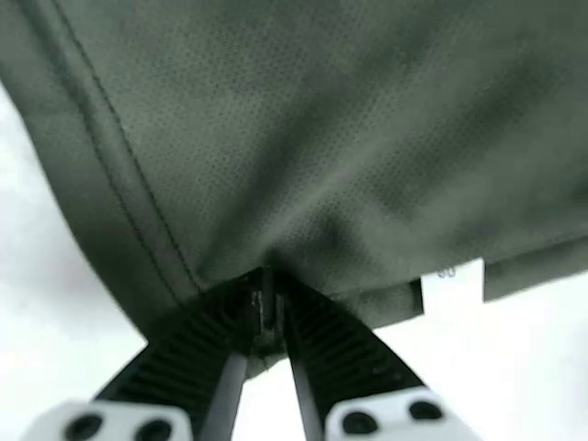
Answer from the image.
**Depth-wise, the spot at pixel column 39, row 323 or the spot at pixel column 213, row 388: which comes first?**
spot at pixel column 213, row 388

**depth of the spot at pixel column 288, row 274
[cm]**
12.5

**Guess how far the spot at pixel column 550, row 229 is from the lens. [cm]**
12.0

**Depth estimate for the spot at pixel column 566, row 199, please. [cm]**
11.9

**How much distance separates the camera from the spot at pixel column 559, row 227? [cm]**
12.0

